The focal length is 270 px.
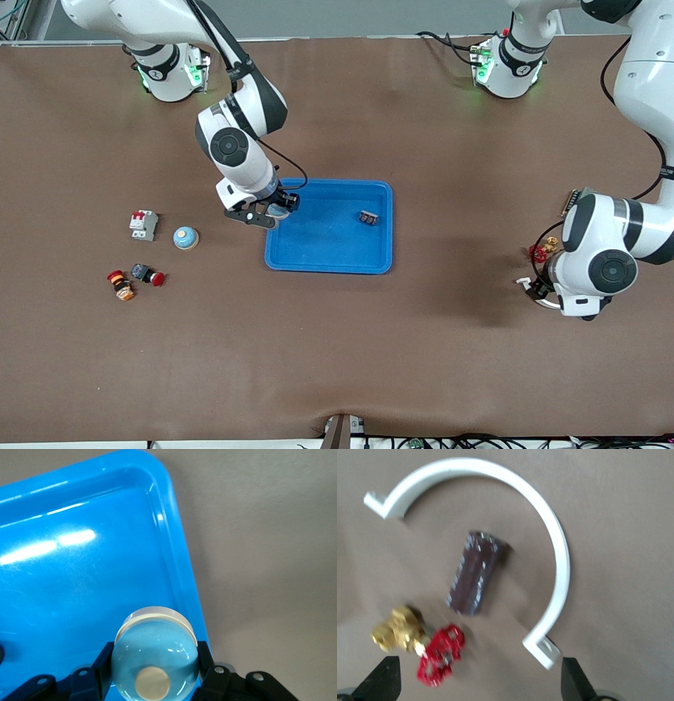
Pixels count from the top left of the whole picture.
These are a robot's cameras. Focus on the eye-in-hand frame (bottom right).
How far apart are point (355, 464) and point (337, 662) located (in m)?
0.211

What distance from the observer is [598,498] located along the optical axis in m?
0.193

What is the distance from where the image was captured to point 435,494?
0.226m

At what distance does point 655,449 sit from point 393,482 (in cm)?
20.5

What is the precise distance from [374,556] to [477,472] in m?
0.135

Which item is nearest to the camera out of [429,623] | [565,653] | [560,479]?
[560,479]

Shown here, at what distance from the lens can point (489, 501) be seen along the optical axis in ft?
0.705

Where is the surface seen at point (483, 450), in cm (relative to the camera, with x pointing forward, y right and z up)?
(20.8, -1.7, 9.6)

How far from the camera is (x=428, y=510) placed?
0.231 metres

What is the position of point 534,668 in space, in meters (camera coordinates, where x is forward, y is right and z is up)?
(0.231, 0.024, -0.078)

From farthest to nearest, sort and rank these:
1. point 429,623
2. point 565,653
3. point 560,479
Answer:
point 429,623, point 565,653, point 560,479

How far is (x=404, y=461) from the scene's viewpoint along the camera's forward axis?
22.8 centimetres

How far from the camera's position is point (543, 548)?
0.210 metres

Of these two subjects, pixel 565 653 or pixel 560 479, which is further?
pixel 565 653

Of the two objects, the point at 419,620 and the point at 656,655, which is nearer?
the point at 656,655

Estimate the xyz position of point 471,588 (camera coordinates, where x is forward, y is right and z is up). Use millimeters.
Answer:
(205, -25, -10)

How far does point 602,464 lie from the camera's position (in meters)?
0.188

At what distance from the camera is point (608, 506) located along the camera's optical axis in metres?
0.192

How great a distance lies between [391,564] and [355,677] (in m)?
0.140

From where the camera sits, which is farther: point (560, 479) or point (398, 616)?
point (398, 616)

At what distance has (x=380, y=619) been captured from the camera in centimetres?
26.7

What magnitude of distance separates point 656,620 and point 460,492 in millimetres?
178

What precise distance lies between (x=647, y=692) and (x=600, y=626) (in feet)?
0.199
